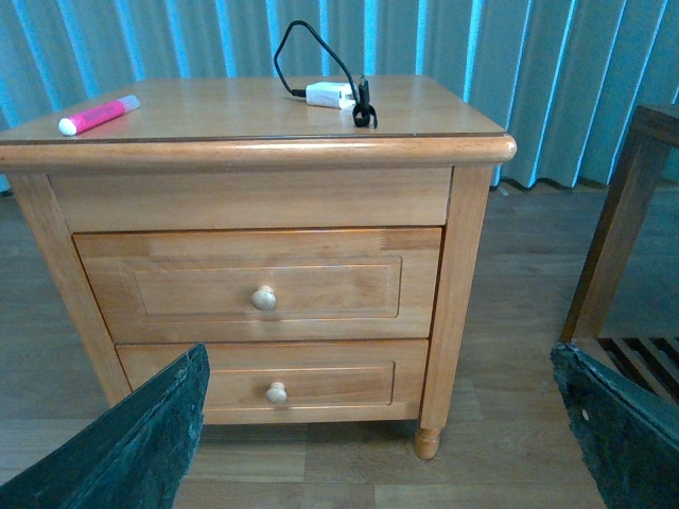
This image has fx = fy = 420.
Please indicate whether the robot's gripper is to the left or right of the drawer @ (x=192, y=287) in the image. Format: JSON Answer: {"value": "right"}
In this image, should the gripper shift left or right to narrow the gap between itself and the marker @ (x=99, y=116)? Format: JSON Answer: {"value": "left"}
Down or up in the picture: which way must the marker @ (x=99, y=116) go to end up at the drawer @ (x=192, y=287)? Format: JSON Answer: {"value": "down"}
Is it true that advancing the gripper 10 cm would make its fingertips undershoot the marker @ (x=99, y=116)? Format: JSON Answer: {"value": true}
